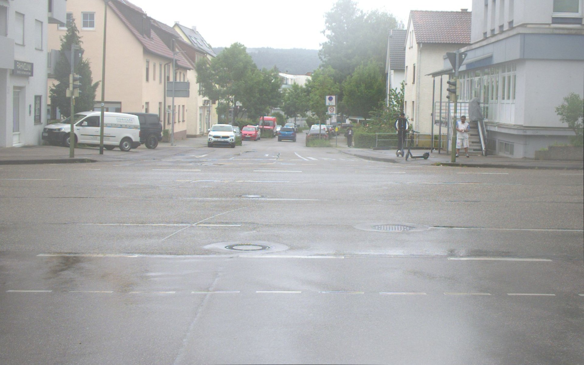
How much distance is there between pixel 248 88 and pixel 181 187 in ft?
176

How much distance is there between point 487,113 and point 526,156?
6.17 metres

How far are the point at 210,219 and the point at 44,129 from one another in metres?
30.6

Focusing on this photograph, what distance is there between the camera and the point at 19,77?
42.8 meters

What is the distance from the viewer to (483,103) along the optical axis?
47.0 metres

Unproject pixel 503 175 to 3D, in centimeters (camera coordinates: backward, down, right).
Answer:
(-3017, -11, 619)

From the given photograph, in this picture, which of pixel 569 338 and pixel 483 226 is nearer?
pixel 569 338

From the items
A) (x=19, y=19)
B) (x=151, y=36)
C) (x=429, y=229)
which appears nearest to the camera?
(x=429, y=229)

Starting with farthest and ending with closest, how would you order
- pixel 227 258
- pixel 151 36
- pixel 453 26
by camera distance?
pixel 453 26 → pixel 151 36 → pixel 227 258

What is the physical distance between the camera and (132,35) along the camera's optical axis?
68266 mm

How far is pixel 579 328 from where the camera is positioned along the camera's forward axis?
950 centimetres

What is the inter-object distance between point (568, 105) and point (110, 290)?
100 ft

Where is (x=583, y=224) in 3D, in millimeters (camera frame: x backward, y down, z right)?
(-19188, 839, 5399)

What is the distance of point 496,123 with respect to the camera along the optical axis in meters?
47.2

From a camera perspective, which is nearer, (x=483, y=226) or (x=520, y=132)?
(x=483, y=226)

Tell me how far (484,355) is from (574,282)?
201 inches

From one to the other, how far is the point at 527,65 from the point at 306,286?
30.8 metres

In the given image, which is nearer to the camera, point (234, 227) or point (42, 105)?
point (234, 227)

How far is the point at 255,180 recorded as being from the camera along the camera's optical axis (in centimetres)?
2747

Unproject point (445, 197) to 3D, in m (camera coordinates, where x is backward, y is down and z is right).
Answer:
(-23.87, 0.42, 3.56)

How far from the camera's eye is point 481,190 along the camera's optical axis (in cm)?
2539

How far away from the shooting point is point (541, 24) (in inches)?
1558

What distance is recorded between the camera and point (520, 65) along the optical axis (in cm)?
4273
